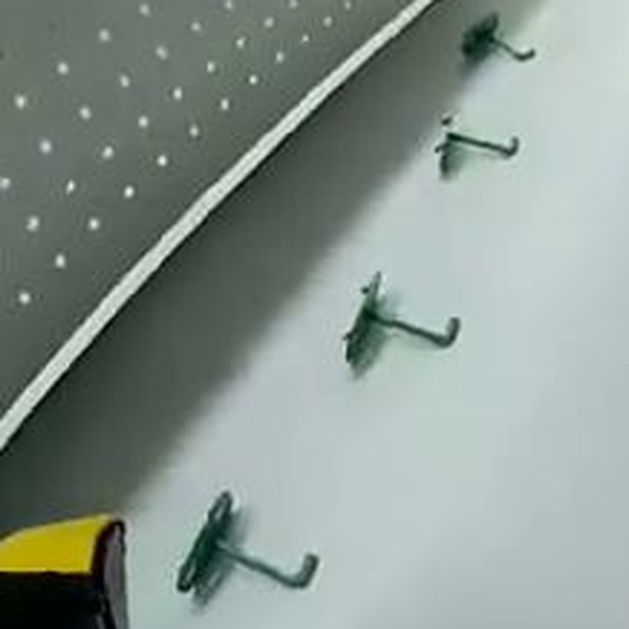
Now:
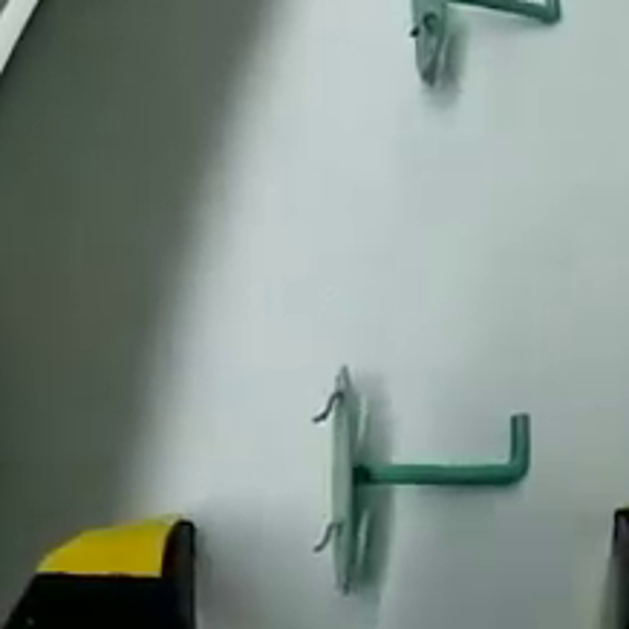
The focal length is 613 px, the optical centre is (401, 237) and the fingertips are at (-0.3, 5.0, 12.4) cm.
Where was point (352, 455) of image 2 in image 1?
[216, 532]
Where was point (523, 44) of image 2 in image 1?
[421, 355]
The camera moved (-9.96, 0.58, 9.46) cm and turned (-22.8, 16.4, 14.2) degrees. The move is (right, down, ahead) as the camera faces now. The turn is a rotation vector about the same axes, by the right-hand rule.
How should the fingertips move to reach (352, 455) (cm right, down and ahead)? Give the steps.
Same point in image 1: (216, 532)
Lens distortion: significant, but it mostly cancels in the depth
Corrected for the turn = (216, 532) rotated by (22.8, -16.4, -14.2) degrees = (90, 342)
Parallax in x = 90 - 352 = -262 px
Pixels from centre = 90 - 401 = -311 px
Depth = (focal length * move right - pixels from centre * move ahead) / parallax = (613 * (-9.96) - (-311) * 9.46) / (-262) = (-6105.48 - (-2942.06)) / (-262) = -3163.42 / (-262) = 12.1 cm
Right of the camera: about -1.0 cm
Down from the camera: about 4.5 cm
From the fingertips = (right, down, depth) - fingertips = (-1.0, 4.5, 12.1) - (-0.3, 5.0, 12.4) = (-0.7, -0.5, -0.3) cm
Would the fingertips close on that exact spot? yes
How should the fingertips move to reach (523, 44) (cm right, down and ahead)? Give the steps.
Same point in image 1: (421, 355)
Lens distortion: small
Corrected for the turn = (421, 355) rotated by (22.8, -16.4, -14.2) degrees = (240, 122)
Parallax in x = 240 - 523 = -283 px
Pixels from centre = 240 - 401 = -161 px
Depth = (focal length * move right - pixels from centre * move ahead) / parallax = (613 * (-9.96) - (-161) * 9.46) / (-283) = (-6105.48 - (-1523.06)) / (-283) = -4582.42 / (-283) = 16.2 cm
Right of the camera: about 3.4 cm
Down from the camera: about -5.3 cm
From the fingertips = (right, down, depth) - fingertips = (3.4, -5.3, 16.2) - (-0.3, 5.0, 12.4) = (3.7, -10.3, 3.8) cm
Would the fingertips close on that exact spot? no
